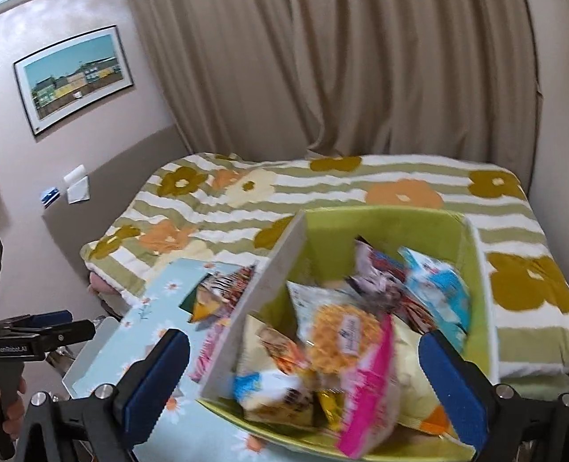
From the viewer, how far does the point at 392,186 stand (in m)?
0.99

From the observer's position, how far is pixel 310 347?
9.73 inches

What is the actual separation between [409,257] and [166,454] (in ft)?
1.37

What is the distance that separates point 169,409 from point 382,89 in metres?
1.48

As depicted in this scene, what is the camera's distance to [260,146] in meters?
1.73

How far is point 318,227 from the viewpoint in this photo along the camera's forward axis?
0.40 metres

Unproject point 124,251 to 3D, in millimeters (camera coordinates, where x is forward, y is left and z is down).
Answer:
(1000, 671, 72)

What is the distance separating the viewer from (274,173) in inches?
52.61

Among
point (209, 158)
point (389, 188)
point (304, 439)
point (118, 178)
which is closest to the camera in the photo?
point (304, 439)

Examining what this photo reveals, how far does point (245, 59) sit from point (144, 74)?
0.77 metres

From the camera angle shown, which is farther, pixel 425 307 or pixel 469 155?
pixel 469 155

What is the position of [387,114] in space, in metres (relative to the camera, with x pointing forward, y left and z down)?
(1.272, -0.528, -0.628)

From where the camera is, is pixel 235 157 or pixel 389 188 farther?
pixel 235 157

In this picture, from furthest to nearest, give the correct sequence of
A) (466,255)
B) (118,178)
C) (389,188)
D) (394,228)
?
(118,178) → (389,188) → (394,228) → (466,255)

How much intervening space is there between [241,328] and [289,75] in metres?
1.44

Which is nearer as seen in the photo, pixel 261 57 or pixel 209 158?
pixel 261 57

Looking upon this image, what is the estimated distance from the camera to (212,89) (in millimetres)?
1577

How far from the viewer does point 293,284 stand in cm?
34.9

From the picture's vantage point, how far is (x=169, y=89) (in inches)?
63.14

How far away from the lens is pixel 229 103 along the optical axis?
5.262 ft

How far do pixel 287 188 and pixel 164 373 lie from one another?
1.15 metres

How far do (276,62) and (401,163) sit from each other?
2.783 feet

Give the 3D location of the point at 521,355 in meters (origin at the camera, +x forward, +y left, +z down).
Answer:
(0.312, -0.431, 0.216)
